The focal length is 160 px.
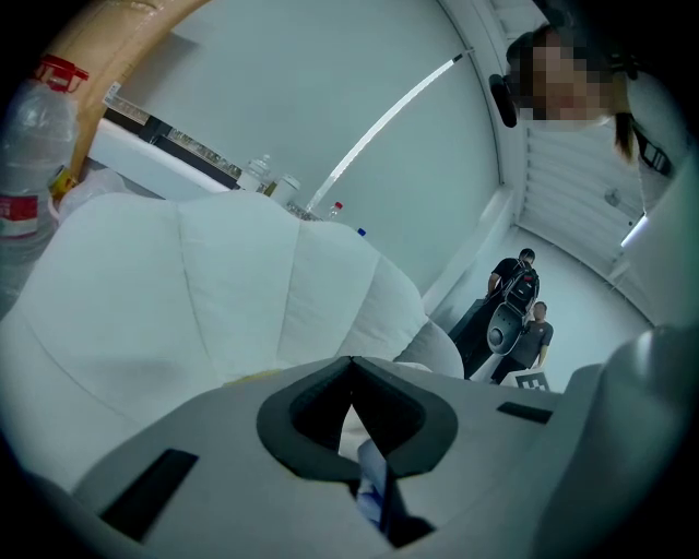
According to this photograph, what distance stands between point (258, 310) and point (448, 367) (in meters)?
0.509

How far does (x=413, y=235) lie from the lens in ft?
4.426

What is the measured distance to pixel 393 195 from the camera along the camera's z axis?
104.7cm

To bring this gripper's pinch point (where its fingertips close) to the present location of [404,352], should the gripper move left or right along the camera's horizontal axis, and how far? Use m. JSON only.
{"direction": "right", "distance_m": 0.149}

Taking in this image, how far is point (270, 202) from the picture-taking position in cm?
33.4

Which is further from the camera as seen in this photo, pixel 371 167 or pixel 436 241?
pixel 436 241

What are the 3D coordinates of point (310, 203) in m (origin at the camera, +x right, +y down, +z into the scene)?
(-0.207, -0.387, 0.820)

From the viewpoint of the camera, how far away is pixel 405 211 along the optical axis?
3.840ft

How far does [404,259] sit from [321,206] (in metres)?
0.915

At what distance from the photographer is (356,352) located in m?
0.395

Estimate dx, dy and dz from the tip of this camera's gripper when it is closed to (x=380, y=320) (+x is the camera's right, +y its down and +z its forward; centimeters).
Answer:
(7.3, 6.3, 31.7)

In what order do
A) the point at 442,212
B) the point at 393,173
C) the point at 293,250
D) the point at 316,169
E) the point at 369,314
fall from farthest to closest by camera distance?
the point at 442,212 > the point at 393,173 > the point at 316,169 > the point at 369,314 > the point at 293,250

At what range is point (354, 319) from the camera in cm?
41.6

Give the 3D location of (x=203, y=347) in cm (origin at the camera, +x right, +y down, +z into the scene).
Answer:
(-22.0, 10.7, 18.9)

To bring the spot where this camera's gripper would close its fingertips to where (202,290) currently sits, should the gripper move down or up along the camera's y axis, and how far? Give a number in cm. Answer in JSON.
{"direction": "up", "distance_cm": 3.2}

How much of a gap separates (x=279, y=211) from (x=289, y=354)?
32.5 cm

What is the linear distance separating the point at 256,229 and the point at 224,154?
23.17 inches

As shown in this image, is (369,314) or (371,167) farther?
(371,167)

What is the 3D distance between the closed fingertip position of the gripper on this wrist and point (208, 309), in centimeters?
24.2

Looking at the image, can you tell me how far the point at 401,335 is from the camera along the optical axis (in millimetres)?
436

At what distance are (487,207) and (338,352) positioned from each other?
277.7 centimetres

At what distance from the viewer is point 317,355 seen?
366 mm

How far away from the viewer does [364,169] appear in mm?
856

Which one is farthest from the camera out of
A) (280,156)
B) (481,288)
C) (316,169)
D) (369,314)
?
(481,288)

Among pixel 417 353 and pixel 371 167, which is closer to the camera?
pixel 417 353

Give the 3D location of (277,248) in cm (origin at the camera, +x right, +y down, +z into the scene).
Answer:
(-15.1, -5.9, 32.8)

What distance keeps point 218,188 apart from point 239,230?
52.9cm
